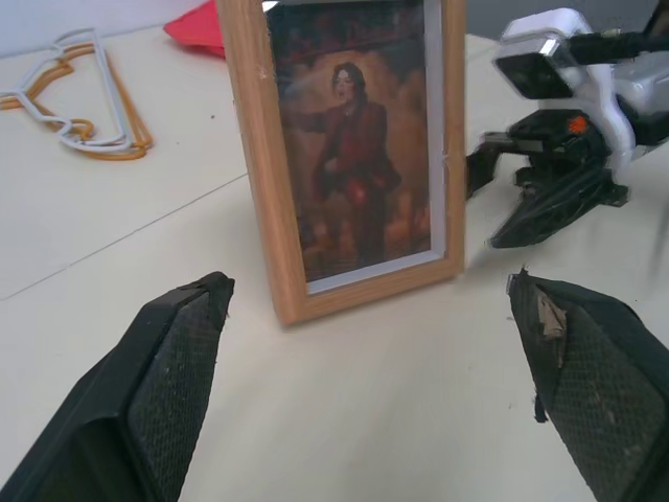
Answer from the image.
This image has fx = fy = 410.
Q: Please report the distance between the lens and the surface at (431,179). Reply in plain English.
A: Along the camera's viewing axis, the surface at (431,179) is 23 cm out.
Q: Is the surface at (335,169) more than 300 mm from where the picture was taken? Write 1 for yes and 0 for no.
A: 0
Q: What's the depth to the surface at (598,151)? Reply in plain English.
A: The camera is separated from the surface at (598,151) by 23 cm.
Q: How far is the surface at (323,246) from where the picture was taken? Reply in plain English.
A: The surface at (323,246) is at a depth of 22 cm.
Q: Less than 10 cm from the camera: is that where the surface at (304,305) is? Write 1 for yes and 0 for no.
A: 0
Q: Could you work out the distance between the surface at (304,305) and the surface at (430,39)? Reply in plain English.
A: The segment joining the surface at (304,305) and the surface at (430,39) has a length of 15 cm.
